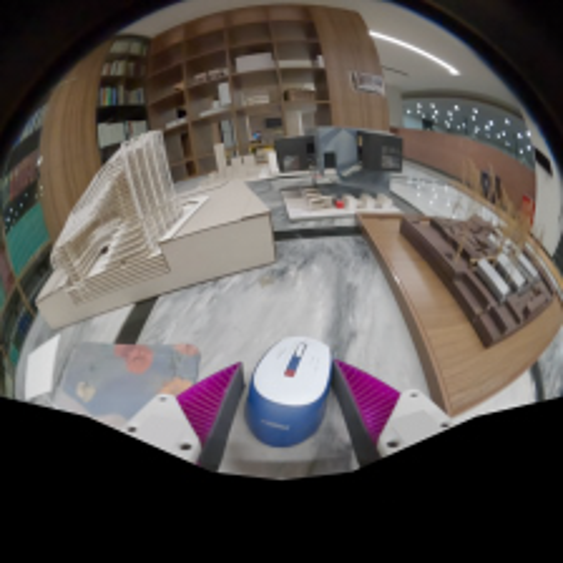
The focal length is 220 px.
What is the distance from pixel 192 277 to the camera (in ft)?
1.051

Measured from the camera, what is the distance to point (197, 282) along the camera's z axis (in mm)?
328

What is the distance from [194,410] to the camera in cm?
9.2

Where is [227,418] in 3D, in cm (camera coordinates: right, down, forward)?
(-3.1, 7.9, 10.6)

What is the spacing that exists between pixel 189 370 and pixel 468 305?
34.5cm

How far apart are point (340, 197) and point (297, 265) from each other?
0.909ft

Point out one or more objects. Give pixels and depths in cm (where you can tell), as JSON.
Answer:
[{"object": "pinkish flat mat", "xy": [121, 378], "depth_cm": 19.5}, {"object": "wooden model", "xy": [473, 277]}, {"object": "grey marbled tabletop", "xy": [302, 302], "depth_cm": 27.9}, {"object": "large white architectural model", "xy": [152, 232], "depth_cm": 27.5}]

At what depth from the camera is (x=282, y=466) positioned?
0.417ft

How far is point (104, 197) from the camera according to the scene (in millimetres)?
273

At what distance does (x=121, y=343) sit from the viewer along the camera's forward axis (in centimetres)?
24.1

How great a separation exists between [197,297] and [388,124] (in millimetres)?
2840

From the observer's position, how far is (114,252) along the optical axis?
0.844ft

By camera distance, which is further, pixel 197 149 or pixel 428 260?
pixel 197 149

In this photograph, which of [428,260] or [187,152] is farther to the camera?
[187,152]

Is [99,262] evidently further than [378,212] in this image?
No

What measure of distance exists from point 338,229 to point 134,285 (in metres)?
0.393

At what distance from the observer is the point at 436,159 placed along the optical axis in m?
3.819

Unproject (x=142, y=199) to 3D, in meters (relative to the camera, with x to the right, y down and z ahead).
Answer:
(-0.197, -0.114, 0.248)
